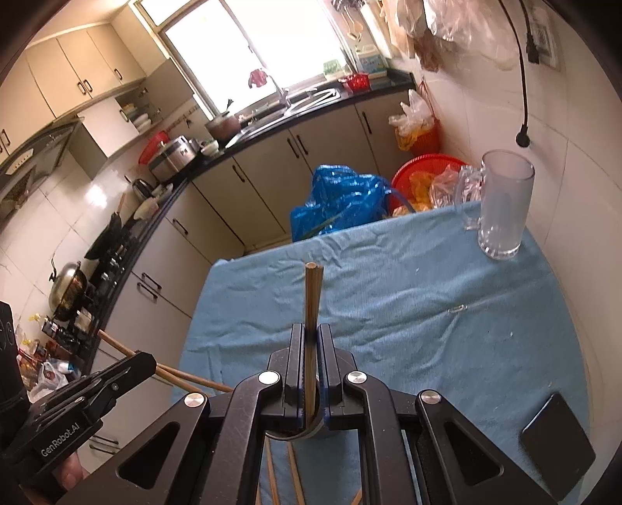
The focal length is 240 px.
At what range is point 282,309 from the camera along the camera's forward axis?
1.349 feet

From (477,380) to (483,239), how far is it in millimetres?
218

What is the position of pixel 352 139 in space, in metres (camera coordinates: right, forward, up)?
(0.240, 1.119, 0.683)

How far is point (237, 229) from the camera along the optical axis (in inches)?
66.67

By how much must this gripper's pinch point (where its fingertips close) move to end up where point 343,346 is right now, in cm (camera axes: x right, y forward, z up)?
(5.1, 19.3, -7.3)

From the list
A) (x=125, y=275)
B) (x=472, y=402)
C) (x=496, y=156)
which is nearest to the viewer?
(x=472, y=402)

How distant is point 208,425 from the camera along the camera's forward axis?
0.060 m

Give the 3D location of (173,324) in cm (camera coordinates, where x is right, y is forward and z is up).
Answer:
(-67.1, 104.3, -28.0)

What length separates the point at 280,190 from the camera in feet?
4.615

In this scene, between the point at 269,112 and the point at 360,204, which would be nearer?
the point at 360,204

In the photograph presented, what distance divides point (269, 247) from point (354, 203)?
122.7 centimetres

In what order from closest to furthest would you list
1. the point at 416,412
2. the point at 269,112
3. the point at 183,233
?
the point at 416,412
the point at 183,233
the point at 269,112

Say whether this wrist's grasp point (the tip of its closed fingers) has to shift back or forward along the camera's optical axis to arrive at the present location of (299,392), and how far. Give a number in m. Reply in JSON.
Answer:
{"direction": "back", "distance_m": 0.055}

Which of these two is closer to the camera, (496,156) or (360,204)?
(496,156)

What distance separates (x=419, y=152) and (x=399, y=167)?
31.9cm

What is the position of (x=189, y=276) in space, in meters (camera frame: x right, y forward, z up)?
(-0.660, 1.232, -0.044)

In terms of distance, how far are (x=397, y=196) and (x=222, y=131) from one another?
4.491 ft

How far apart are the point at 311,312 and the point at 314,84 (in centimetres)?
180.1

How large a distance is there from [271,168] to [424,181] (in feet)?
2.931

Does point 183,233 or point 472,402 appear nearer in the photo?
point 472,402

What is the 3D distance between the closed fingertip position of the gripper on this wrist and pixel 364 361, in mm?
203

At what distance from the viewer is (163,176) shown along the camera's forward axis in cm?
128.2

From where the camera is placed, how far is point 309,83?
1.322 m

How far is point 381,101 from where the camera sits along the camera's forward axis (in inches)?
36.66

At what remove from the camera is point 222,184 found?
138.0 centimetres

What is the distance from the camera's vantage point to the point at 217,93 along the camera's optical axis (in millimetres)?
1405

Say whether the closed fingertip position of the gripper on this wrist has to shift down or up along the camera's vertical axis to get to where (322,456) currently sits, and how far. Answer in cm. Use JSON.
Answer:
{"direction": "down", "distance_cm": 20.1}
